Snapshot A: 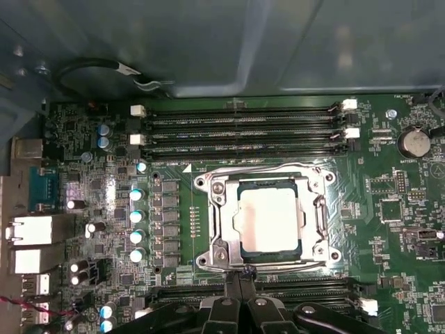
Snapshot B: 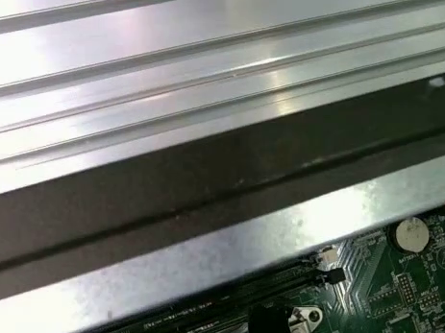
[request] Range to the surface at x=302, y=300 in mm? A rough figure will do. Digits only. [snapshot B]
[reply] 196
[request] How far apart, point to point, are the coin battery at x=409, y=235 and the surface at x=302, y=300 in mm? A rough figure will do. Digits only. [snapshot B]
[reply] 70
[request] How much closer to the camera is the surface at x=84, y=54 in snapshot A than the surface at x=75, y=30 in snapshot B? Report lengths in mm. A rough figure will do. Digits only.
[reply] 59
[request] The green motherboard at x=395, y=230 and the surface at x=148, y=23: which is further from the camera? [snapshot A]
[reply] green motherboard at x=395, y=230
